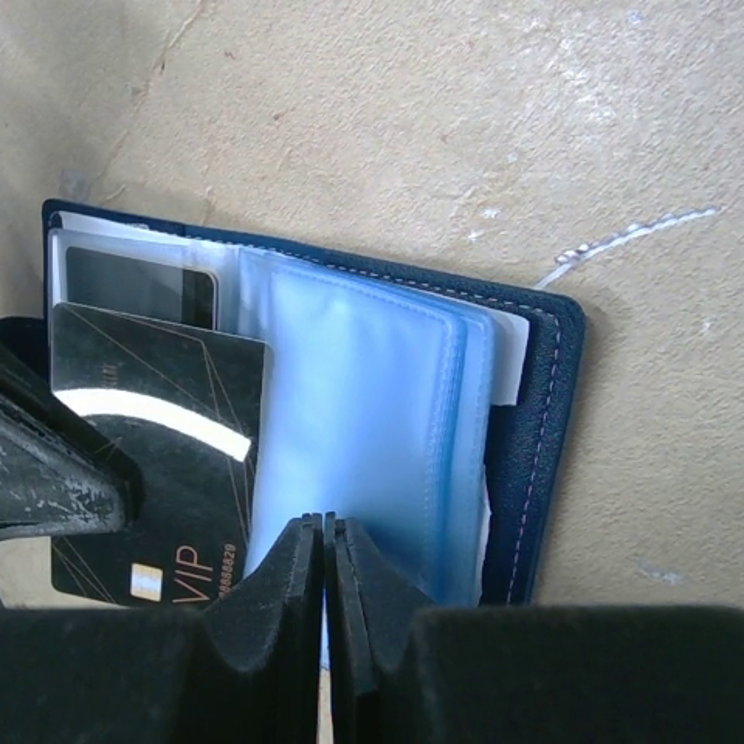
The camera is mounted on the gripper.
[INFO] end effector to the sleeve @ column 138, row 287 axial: 58 millimetres
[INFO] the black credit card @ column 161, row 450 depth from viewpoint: 171 millimetres
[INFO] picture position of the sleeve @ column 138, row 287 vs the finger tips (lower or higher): higher
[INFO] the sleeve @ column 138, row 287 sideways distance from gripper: left 46 millimetres
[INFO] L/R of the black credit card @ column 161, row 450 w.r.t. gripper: left
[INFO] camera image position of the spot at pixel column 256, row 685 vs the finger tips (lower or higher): lower
